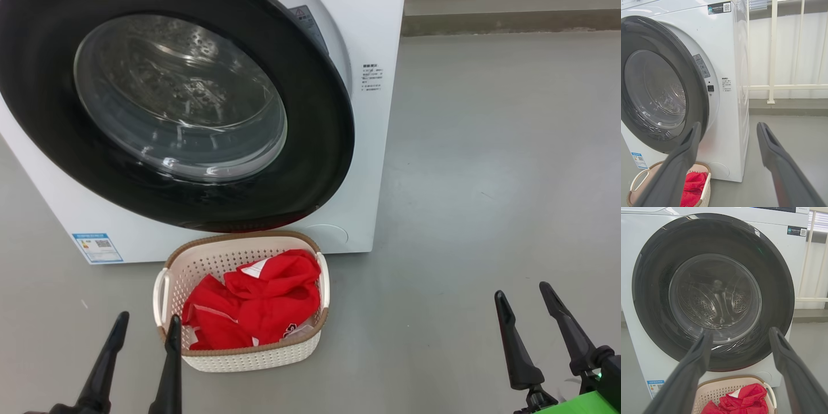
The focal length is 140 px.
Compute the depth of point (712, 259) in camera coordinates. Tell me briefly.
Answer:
Estimated at 17.9 inches.
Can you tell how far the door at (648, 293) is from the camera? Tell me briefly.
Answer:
Somewhere near 18.1 inches.
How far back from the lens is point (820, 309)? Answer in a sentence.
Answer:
It's roughly 63.1 inches from the lens.
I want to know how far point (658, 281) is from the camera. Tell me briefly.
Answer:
Somewhere near 18.1 inches.
